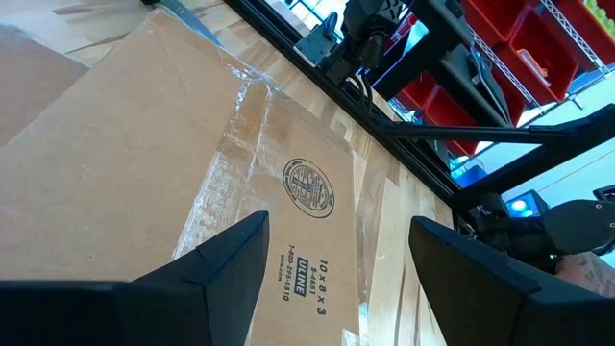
<question>what is distance of the surface at (155,78) to the camera
Don't use digits.</question>
<answer>Eight inches</answer>
<question>What's the camera's distance to the surface at (102,243)? Don't use digits.</question>
<answer>Five inches</answer>
<question>Work out how far the surface at (465,29) is from the camera's viewpoint. Don't use digits.</question>
<answer>Thirty-five inches</answer>
<question>How far does the camera sit from the surface at (269,86)? Don't use digits.</question>
<answer>Eleven inches</answer>
<question>Range to the surface at (167,136)? Don't use digits.</question>
<answer>Seven inches</answer>
